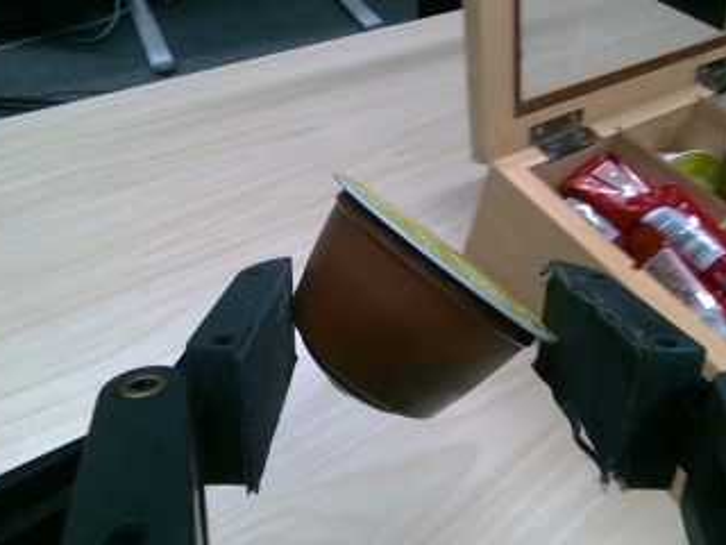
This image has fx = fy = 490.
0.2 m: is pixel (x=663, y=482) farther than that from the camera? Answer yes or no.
No
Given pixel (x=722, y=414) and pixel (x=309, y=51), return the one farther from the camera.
Pixel (x=309, y=51)
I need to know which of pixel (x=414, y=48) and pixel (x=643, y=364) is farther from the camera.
Pixel (x=414, y=48)
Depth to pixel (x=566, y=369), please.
0.090 m
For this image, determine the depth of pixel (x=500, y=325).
0.083 m
